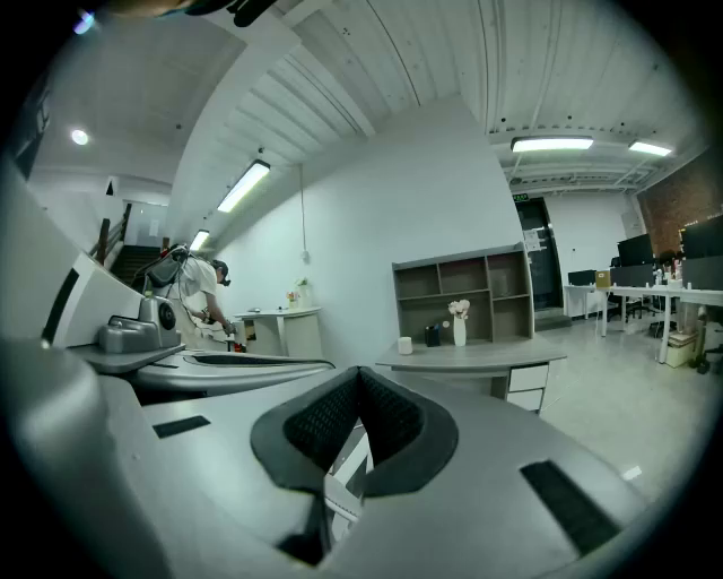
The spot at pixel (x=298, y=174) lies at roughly 1.9 m from the camera.
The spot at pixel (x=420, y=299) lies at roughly 1.2 m from the camera.
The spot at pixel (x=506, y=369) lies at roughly 0.6 m from the camera.
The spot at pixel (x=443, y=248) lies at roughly 1.1 m from the camera.
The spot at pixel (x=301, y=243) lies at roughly 1.8 m from the camera.
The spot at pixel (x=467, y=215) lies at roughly 1.1 m from the camera.
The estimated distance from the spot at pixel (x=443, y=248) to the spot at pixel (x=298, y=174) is 2.0 m.
